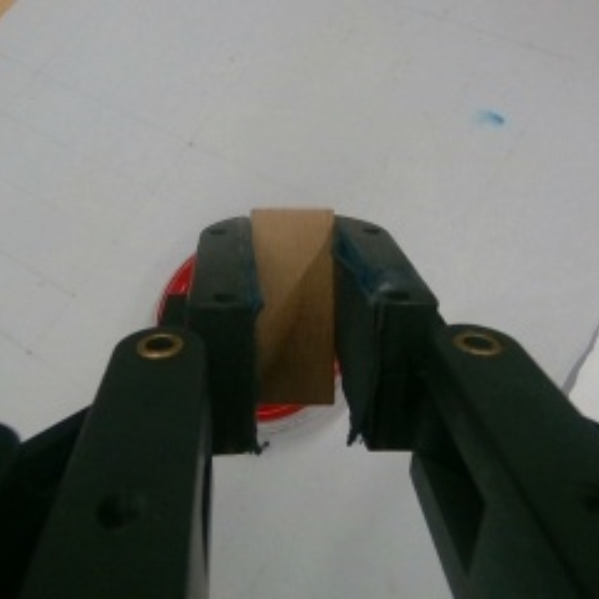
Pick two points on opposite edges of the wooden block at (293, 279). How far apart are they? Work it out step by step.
Actual size ≈ 3.6 cm
Opposite edges: (293, 210), (293, 403)
Apparent size = 403 − 210 = 193 px
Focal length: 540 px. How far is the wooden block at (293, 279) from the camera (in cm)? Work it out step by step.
Distance = focal length × actual size / apparent size = 540 × 3.6 / 193 = 10.1 cm
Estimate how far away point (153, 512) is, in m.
0.051
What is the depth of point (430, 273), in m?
0.220
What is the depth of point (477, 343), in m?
0.078
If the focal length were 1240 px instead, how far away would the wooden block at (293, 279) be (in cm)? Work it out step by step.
Distance = focal length × actual size / apparent size = 1240 × 3.6 / 193 = 23.1 cm
